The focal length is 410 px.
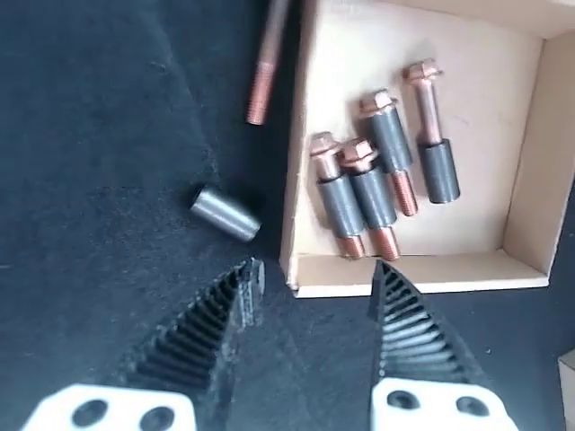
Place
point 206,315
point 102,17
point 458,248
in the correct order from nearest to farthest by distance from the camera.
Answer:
point 206,315 < point 102,17 < point 458,248

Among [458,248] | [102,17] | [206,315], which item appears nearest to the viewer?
[206,315]

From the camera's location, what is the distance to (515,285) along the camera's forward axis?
264 millimetres

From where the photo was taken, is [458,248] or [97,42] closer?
[97,42]

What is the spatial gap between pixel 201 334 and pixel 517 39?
28.3 centimetres

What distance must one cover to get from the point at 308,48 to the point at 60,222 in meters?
0.161

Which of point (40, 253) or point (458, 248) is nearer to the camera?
point (40, 253)

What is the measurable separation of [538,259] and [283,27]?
8.79 inches

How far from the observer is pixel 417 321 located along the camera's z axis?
99 millimetres

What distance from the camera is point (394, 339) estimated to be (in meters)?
0.095

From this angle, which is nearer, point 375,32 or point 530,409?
point 375,32

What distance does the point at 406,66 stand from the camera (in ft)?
0.834

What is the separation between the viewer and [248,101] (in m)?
0.235

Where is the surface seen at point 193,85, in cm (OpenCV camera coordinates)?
(-5.0, -6.9, 22.5)

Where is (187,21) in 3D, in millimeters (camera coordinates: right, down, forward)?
(-52, -101, 218)

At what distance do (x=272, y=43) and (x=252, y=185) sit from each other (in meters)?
0.080

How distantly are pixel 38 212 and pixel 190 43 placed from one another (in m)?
0.121

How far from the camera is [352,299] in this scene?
28.2 centimetres

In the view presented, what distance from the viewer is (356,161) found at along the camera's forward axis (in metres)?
0.243

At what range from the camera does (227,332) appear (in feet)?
0.336

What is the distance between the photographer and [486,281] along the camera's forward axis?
10.13 inches

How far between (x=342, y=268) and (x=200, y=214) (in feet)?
0.301

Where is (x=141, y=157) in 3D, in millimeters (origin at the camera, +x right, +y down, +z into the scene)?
(-78, -29, 224)
